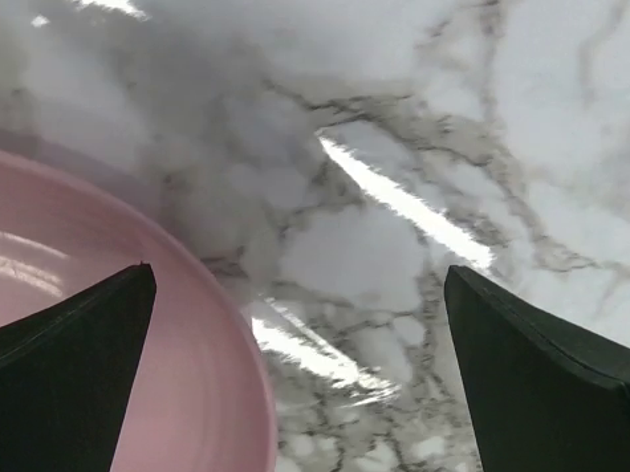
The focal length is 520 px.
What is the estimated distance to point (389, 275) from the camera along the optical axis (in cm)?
19.3

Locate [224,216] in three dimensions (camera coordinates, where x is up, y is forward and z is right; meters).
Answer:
(0.006, 0.170, -0.029)

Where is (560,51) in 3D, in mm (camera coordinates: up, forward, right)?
(66, 180, 87)

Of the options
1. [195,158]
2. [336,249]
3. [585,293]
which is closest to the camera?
[195,158]

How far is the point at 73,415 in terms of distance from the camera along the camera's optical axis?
104 millimetres

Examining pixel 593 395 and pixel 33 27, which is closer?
pixel 593 395

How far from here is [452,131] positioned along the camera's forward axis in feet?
0.590

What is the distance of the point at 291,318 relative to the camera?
0.621 ft

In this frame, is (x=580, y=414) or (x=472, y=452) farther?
(x=472, y=452)

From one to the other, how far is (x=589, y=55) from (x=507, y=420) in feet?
0.468

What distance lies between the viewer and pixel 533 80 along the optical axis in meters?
0.181

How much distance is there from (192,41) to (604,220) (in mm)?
173

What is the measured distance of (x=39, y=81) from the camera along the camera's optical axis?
0.144 metres

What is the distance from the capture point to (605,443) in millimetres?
69

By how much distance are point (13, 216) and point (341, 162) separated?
0.100 metres

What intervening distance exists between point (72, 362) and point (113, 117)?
78mm

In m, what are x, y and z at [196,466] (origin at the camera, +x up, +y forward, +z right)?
(-0.085, 0.196, -0.044)

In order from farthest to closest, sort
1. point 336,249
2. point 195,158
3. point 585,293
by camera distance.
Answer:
point 585,293, point 336,249, point 195,158

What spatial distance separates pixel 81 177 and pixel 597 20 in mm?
182

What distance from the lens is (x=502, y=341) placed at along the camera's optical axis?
0.346ft

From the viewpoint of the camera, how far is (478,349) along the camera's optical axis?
12.2 centimetres

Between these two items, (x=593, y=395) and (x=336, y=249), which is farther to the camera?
(x=336, y=249)

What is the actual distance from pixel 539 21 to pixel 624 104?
0.167ft
